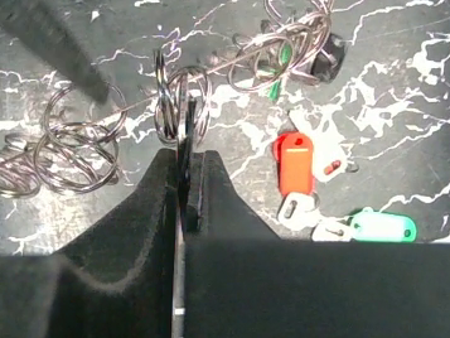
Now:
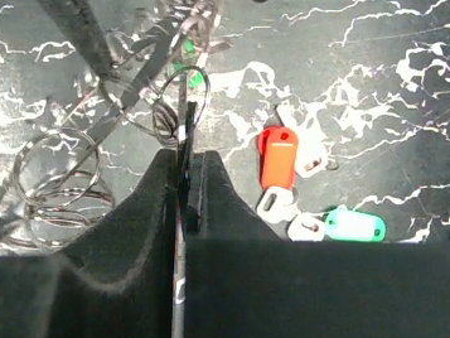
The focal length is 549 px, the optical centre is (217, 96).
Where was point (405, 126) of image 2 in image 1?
[427, 121]
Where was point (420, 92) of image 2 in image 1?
[441, 84]
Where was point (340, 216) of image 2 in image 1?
[366, 218]
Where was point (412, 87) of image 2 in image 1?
[432, 80]
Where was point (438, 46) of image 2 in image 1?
out of view
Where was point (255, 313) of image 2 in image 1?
on the gripper
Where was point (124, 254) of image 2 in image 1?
on the gripper
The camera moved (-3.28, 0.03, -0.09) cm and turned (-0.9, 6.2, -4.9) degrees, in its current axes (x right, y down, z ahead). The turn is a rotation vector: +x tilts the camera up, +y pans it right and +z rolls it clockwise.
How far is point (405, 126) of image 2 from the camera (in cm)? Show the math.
In image 1: (427, 121)
Lens distortion: small
Corrected for the turn = (427, 121) rotated by (0.9, -6.2, 4.9) degrees = (359, 126)
Parallax in x = 359 − 405 = -46 px
Pixels from centre = 359 − 217 = 142 px
Depth = (focal length × move right − pixels from centre × move ahead) ÷ parallax = (549 × (-3.28) − 142 × (-0.09)) ÷ (-46) = (-1800.72 − (-12.78)) ÷ (-46) = -1787.94 ÷ (-46) = 38.9 cm
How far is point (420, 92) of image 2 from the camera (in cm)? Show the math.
In image 1: (441, 84)
Lens distortion: small
Corrected for the turn = (441, 84) rotated by (0.9, -6.2, 4.9) degrees = (375, 92)
Parallax in x = 375 − 420 = -45 px
Pixels from centre = 375 − 217 = 158 px
Depth = (focal length × move right − pixels from centre × move ahead) ÷ parallax = (549 × (-3.28) − 158 × (-0.09)) ÷ (-45) = (-1800.72 − (-14.22)) ÷ (-45) = -1786.5 ÷ (-45) = 39.7 cm
